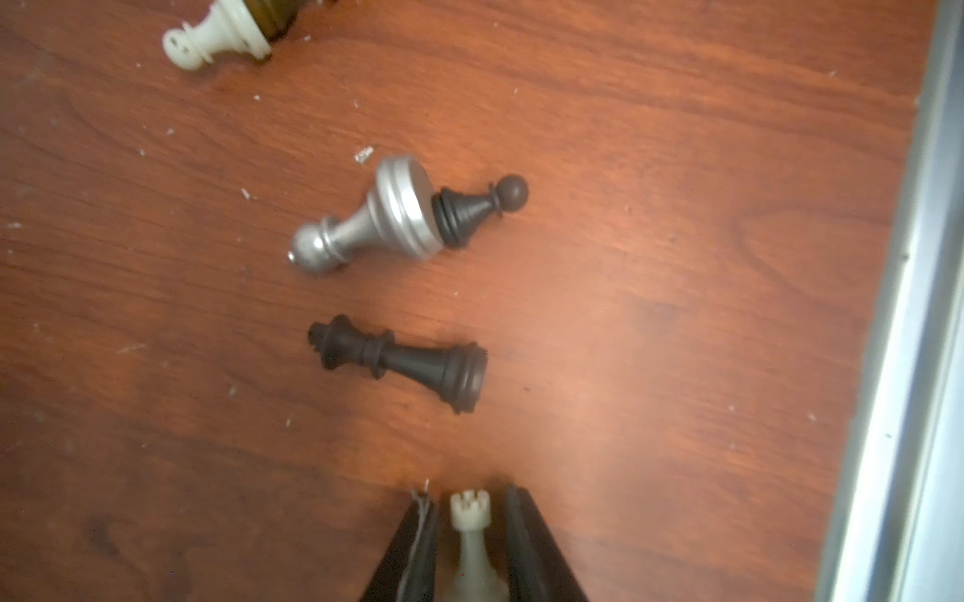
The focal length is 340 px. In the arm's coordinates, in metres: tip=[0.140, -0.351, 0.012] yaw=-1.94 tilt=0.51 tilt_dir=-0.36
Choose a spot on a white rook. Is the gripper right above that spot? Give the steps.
White rook: pixel (471, 513)
Where the gripper would land: (476, 495)
Gap right in the image ≈ -0.001 m
Gap up in the image ≈ -0.003 m
Image right, in the arm's axes = (cos(yaw), sin(yaw)) = (cos(-1.94), sin(-1.94)) = (-0.361, -0.933)
Image up, in the arm's axes = (-sin(yaw), cos(yaw)) = (0.933, -0.361)
Move = gap right × image right + gap up × image up = -0.001 × (-0.361, -0.933) + (-0.003) × (0.933, -0.361) = (-0.002, 0.002) m
New position = tip + move = (0.140, -0.351) + (-0.002, 0.002) = (0.138, -0.349) m
Length of the move = √((-0.002)² + 0.002²) = 0.003 m
Lined up (within 0.02 m)? 0.003 < 0.02, so yes
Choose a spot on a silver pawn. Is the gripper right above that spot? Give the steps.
Silver pawn: pixel (375, 218)
Where the gripper would land: (476, 495)
Gap right in the image ≈ -0.024 m
Gap up in the image ≈ 0.070 m
Image right, in the arm's axes = (cos(yaw), sin(yaw)) = (cos(-1.94), sin(-1.94)) = (-0.361, -0.933)
Image up, in the arm's axes = (-sin(yaw), cos(yaw)) = (0.933, -0.361)
Move = gap right × image right + gap up × image up = -0.024 × (-0.361, -0.933) + 0.070 × (0.933, -0.361) = (0.074, -0.003) m
New position = tip + move = (0.140, -0.351) + (0.074, -0.003) = (0.214, -0.354) m
Length of the move = √(0.074² + (-0.003)²) = 0.074 m
Lined up (within 0.02 m)? 0.074 ≥ 0.02, so no
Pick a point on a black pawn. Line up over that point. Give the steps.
Black pawn: pixel (475, 206)
Where the gripper would land: (476, 495)
Gap right in the image ≈ 0.000 m
Gap up in the image ≈ 0.074 m
Image right, in the arm's axes = (cos(yaw), sin(yaw)) = (cos(-1.94), sin(-1.94)) = (-0.361, -0.933)
Image up, in the arm's axes = (-sin(yaw), cos(yaw)) = (0.933, -0.361)
Move = gap right × image right + gap up × image up = 0.000 × (-0.361, -0.933) + 0.074 × (0.933, -0.361) = (0.069, -0.027) m
New position = tip + move = (0.140, -0.351) + (0.069, -0.027) = (0.209, -0.378) m
Length of the move = √(0.069² + (-0.027)²) = 0.074 m
Lined up to begin with (within 0.02 m)? 0.074 ≥ 0.02, so no
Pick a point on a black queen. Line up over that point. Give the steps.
Black queen: pixel (401, 362)
Where the gripper would land: (476, 495)
Gap right in the image ≈ -0.019 m
Gap up in the image ≈ 0.036 m
Image right, in the arm's axes = (cos(yaw), sin(yaw)) = (cos(-1.94), sin(-1.94)) = (-0.361, -0.933)
Image up, in the arm's axes = (-sin(yaw), cos(yaw)) = (0.933, -0.361)
Move = gap right × image right + gap up × image up = -0.019 × (-0.361, -0.933) + 0.036 × (0.933, -0.361) = (0.040, 0.005) m
New position = tip + move = (0.140, -0.351) + (0.040, 0.005) = (0.180, -0.346) m
Length of the move = √(0.040² + 0.005²) = 0.040 m
Lined up to begin with (within 0.02 m)? 0.040 ≥ 0.02, so no
